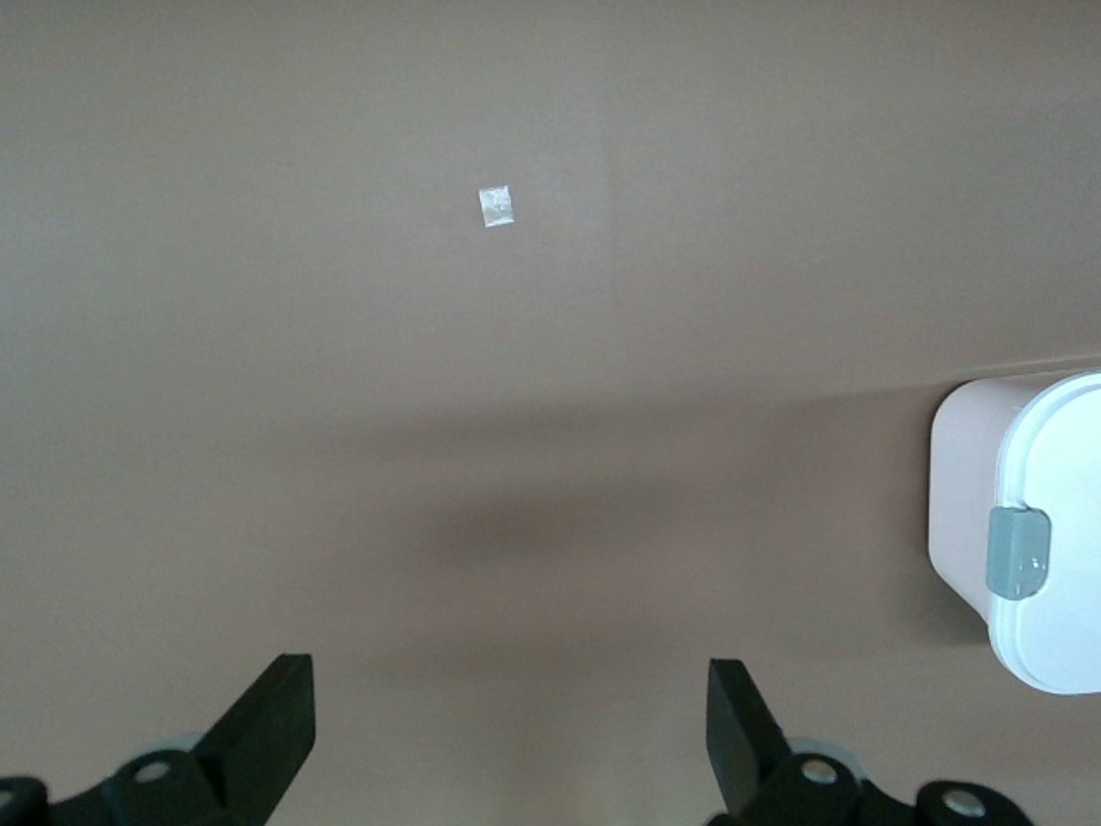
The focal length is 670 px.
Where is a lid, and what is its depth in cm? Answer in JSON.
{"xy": [1045, 520], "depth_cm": 43.9}
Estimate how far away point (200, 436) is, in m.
0.584
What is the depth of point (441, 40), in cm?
52.1
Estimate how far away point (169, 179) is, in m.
0.540
